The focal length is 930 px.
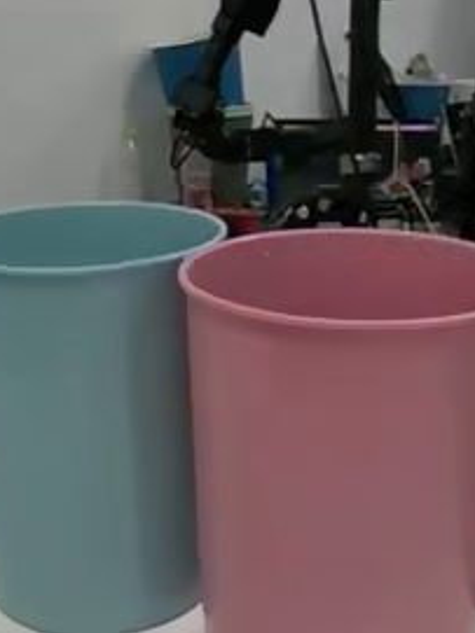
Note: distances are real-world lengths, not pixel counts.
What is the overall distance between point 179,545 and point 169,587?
0.027 metres

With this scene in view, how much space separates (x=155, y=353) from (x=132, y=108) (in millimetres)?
1728

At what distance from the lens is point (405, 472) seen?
38.3cm

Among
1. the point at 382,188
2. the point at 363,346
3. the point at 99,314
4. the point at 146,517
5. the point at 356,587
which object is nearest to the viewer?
the point at 363,346

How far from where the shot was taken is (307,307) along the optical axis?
514 millimetres

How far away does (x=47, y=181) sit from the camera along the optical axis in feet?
6.439

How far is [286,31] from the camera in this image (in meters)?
2.516

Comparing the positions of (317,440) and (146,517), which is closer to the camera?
(317,440)

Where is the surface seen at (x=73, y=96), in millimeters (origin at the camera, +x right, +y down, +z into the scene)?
(-343, -455, 1975)

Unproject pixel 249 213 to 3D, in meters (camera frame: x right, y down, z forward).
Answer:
(0.024, -0.215, 2.006)

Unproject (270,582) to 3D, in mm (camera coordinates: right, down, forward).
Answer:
(15, 124, 417)

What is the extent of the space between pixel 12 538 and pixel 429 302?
0.864 ft

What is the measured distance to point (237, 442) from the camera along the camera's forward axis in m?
0.404

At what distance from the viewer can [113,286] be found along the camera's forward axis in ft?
1.467

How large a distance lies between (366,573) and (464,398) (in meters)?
0.090

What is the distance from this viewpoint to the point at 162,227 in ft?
1.896

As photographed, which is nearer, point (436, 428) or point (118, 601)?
point (436, 428)

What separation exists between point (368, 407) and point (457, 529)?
81 mm

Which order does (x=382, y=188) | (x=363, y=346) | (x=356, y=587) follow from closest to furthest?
(x=363, y=346)
(x=356, y=587)
(x=382, y=188)

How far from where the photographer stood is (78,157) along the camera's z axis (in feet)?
6.619

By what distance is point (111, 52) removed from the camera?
2038 mm

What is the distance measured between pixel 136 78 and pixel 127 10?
0.141 m

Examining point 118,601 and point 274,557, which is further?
point 118,601
